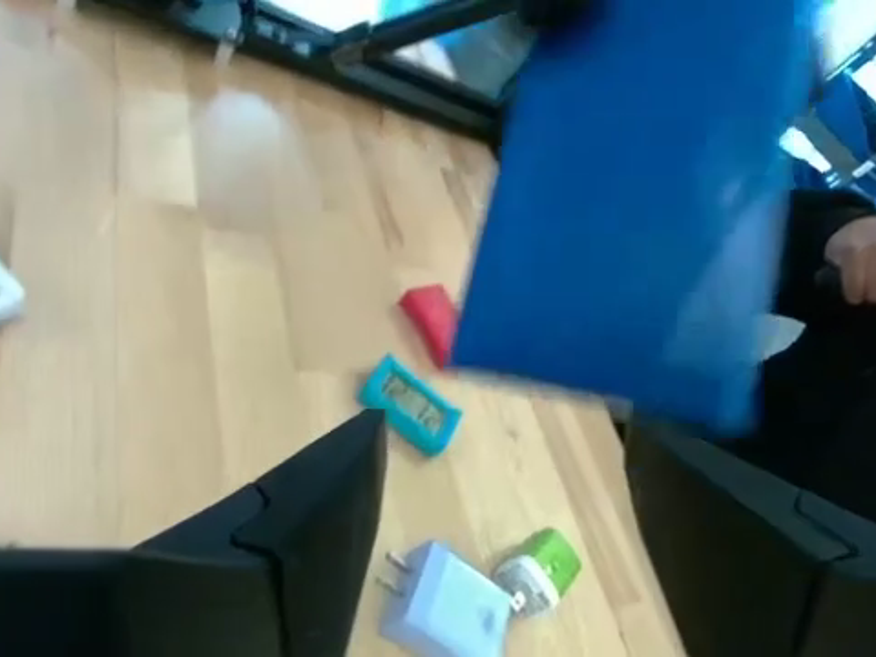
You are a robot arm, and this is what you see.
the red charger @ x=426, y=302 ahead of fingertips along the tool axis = 31.1 cm
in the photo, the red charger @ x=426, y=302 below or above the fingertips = above
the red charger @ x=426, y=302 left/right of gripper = left
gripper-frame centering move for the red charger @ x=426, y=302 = 2.8 cm to the left and 6.8 cm down
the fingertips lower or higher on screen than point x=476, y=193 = lower
